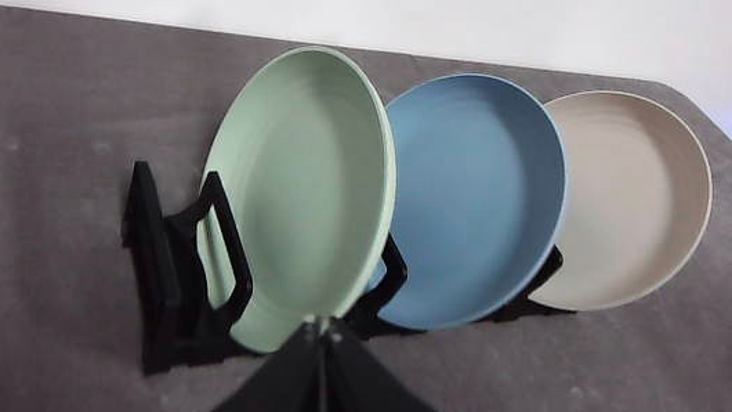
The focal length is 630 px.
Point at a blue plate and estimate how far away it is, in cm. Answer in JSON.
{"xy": [482, 169], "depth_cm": 47.4}
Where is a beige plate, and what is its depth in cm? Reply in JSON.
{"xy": [638, 203], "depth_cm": 53.7}
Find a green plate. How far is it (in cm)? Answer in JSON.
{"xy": [301, 155], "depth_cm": 43.3}
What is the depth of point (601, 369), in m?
0.549
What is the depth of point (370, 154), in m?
0.367
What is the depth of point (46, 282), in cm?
43.4
